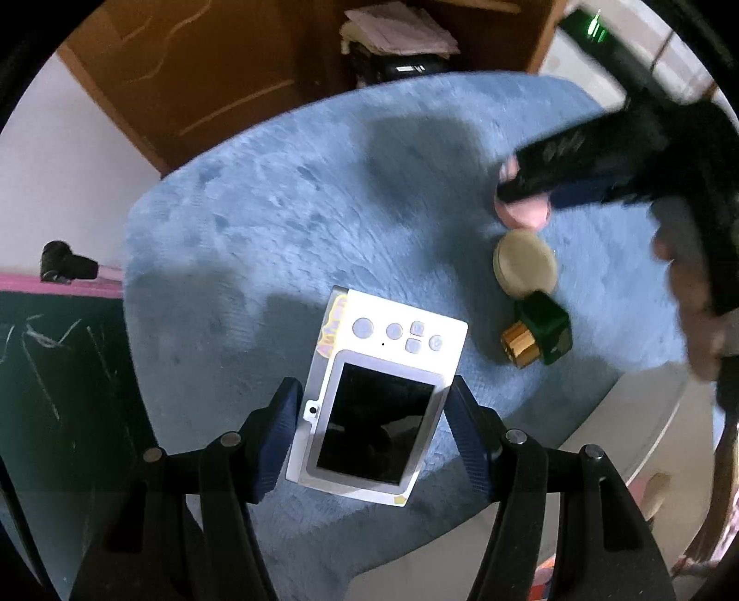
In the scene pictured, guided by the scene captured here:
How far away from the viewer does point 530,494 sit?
49 millimetres

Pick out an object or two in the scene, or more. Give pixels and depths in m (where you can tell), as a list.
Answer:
- gold cap [521,344]: 0.163 m
- blue fleece cover [276,208]: 0.196 m
- beige round compact [524,268]

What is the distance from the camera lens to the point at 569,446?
0.156 meters

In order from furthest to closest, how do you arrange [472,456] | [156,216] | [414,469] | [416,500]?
[156,216] > [416,500] > [414,469] > [472,456]

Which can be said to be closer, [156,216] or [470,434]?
[470,434]

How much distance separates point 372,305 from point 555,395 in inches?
6.18

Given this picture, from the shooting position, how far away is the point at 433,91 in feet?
0.715

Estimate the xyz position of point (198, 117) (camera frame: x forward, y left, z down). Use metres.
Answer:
(0.810, 0.709, -0.789)

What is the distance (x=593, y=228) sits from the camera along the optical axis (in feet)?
0.617

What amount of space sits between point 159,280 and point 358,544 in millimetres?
256

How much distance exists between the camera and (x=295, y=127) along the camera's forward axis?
211 mm

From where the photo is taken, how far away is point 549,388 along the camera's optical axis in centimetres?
16.7

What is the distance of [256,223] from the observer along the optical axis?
194 mm

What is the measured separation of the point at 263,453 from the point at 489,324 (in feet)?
0.509

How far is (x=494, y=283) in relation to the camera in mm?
181

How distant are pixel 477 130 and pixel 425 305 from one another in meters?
0.173

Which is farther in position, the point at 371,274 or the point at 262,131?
the point at 262,131

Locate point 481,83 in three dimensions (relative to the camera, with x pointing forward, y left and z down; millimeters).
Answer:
(222, -123, -249)
